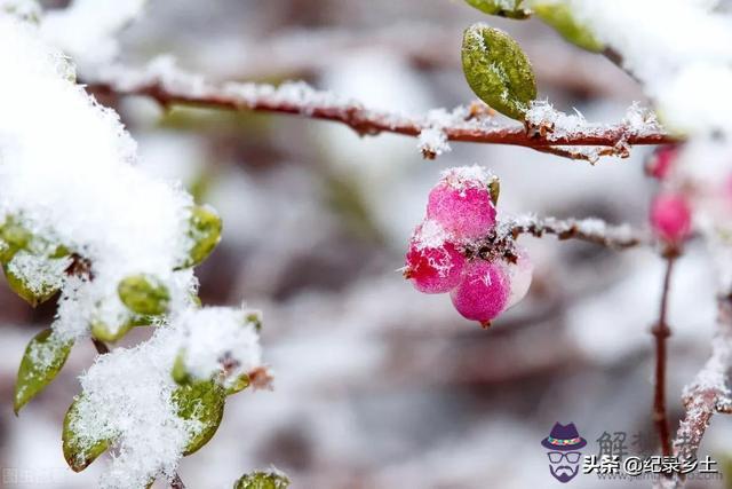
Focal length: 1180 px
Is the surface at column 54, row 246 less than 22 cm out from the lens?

yes

